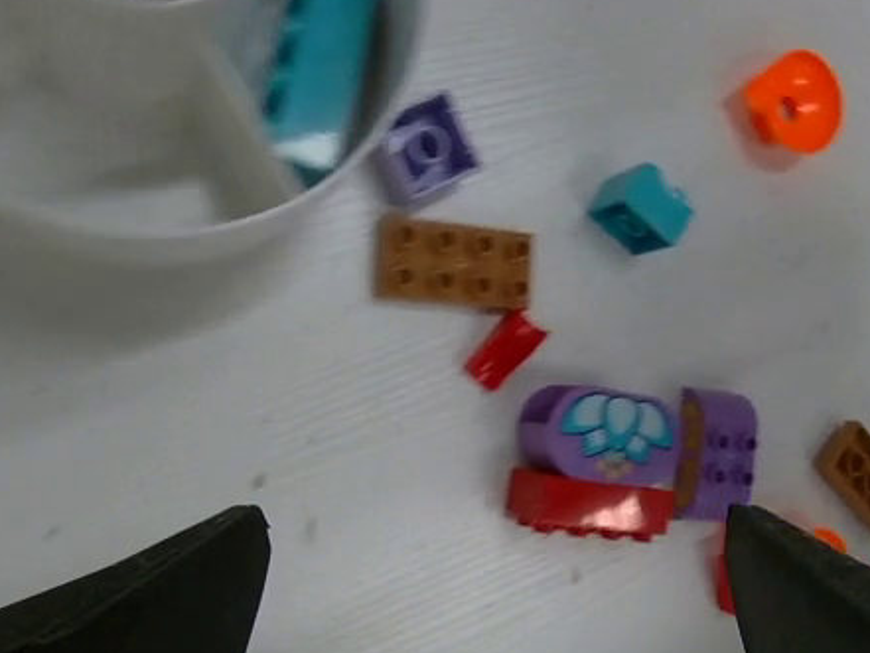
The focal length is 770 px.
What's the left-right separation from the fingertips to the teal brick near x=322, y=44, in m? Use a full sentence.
The horizontal offset in the image from the tool tip to the teal brick near x=322, y=44 is 0.051 m left.
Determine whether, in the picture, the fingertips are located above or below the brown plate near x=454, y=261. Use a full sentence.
The fingertips appear below the brown plate near x=454, y=261 in the picture.
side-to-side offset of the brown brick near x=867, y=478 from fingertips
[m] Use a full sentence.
Seen from the wrist camera, the brown brick near x=867, y=478 is offset from the fingertips by 0.190 m right.
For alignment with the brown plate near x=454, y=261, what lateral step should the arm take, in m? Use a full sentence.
The sideways correction needed to align the end effector with the brown plate near x=454, y=261 is 0.019 m left.
